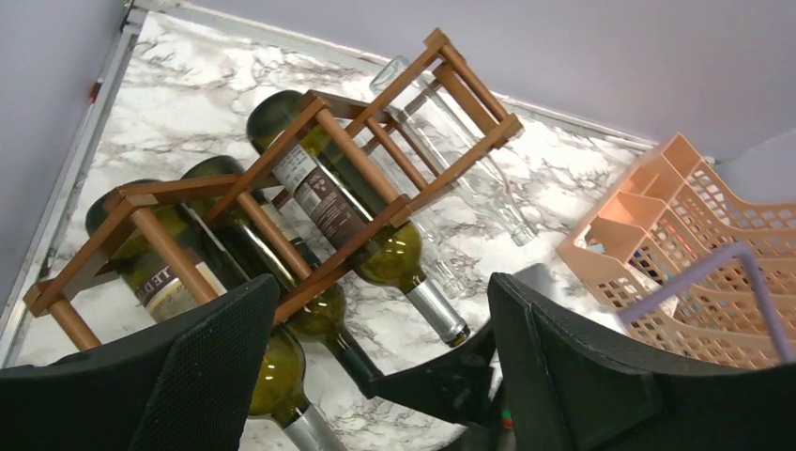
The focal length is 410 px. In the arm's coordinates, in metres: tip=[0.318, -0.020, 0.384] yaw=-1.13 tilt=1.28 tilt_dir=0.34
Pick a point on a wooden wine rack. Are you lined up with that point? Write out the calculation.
Wooden wine rack: pixel (133, 199)
Where the gripper would land, going straight down: (305, 346)
Error right in the picture ≈ -0.127 m
Error up in the picture ≈ 0.078 m
Picture right, in the arm's axes = (cos(yaw), sin(yaw)) = (cos(-1.13), sin(-1.13)) = (0.427, -0.904)
Picture up, in the arm's axes = (-sin(yaw), cos(yaw)) = (0.904, 0.427)
Move = error right × picture right + error up × picture up = -0.127 × (0.427, -0.904) + 0.078 × (0.904, 0.427) = (0.016, 0.148) m
Target = tip + move = (0.318, -0.020) + (0.016, 0.148) = (0.334, 0.128) m
Distance to move = √(0.016² + 0.148²) = 0.149 m
Lined up (within 0.02 m)? 0.149 ≥ 0.02, so no
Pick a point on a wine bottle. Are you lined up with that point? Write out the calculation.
Wine bottle: pixel (319, 176)
Where the gripper would land, going straight down: (305, 346)
Error right in the picture ≈ -0.004 m
Error up in the picture ≈ 0.143 m
Picture right, in the arm's axes = (cos(yaw), sin(yaw)) = (cos(-1.13), sin(-1.13)) = (0.427, -0.904)
Picture up, in the arm's axes = (-sin(yaw), cos(yaw)) = (0.904, 0.427)
Move = error right × picture right + error up × picture up = -0.004 × (0.427, -0.904) + 0.143 × (0.904, 0.427) = (0.128, 0.065) m
Target = tip + move = (0.318, -0.020) + (0.128, 0.065) = (0.446, 0.045) m
Distance to move = √(0.128² + 0.065²) = 0.144 m
Lined up (within 0.02 m)? 0.144 ≥ 0.02, so no
